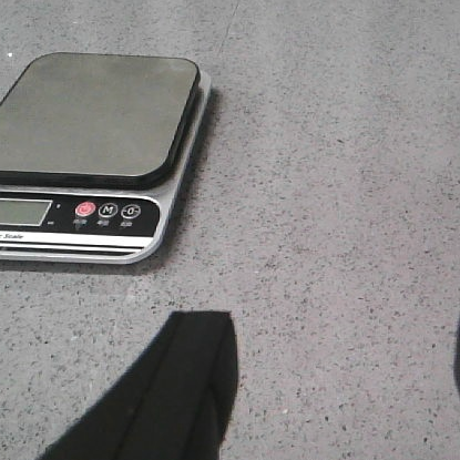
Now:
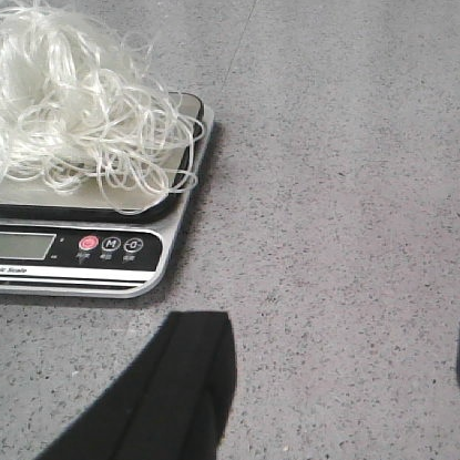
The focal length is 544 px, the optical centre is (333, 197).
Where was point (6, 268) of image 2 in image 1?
[2, 234]
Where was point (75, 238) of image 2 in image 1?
[72, 205]
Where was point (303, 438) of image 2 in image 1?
[302, 401]
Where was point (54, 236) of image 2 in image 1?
[51, 202]
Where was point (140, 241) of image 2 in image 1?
[137, 207]
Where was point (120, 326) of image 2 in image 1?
[118, 292]
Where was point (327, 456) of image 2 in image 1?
[326, 418]
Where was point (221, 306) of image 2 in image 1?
[219, 273]
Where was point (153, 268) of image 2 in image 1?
[151, 234]
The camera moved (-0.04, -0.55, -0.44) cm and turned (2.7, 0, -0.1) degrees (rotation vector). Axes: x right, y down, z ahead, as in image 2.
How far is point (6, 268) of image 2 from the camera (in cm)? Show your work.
Same point in image 1: (2, 234)
Lens distortion: small
Corrected for the turn = (2, 234) rotated by (-2.7, 0, 0.1) degrees = (0, 259)
Parallax in y = 259 - 268 = -9 px, too small to triangulate
Depth by eye: about 34.3 cm
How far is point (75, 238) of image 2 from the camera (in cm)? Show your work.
Same point in image 1: (72, 205)
Lens distortion: small
Corrected for the turn = (72, 205) rotated by (-2.7, 0, 0.1) degrees = (71, 230)
Parallax in y = 230 - 238 = -8 px, too small to triangulate
Depth by eye: about 36.0 cm
